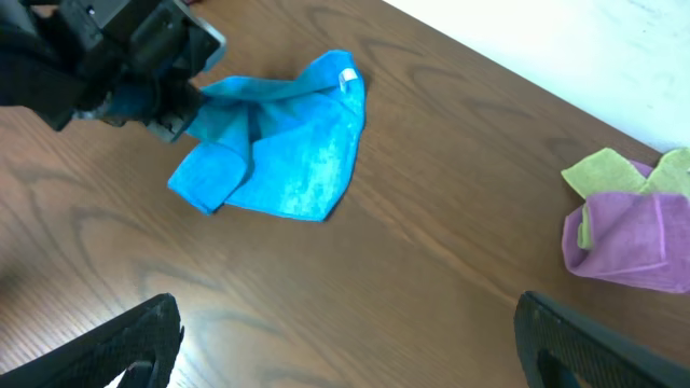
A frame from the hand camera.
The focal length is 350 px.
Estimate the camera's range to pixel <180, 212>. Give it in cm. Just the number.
44.6
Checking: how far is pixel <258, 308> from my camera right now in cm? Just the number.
40.8
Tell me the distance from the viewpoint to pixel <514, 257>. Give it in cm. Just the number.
45.2
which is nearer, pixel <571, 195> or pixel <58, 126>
pixel <58, 126>
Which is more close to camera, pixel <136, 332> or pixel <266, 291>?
pixel <136, 332>
